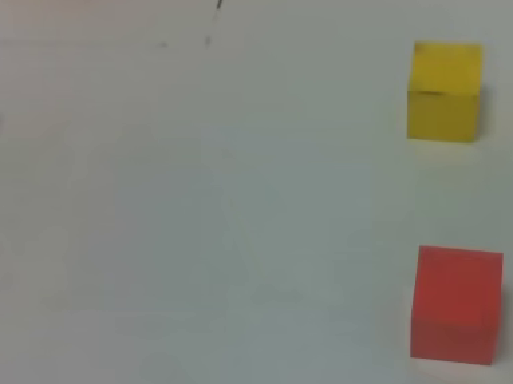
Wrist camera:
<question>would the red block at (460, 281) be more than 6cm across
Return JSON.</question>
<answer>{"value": false}</answer>
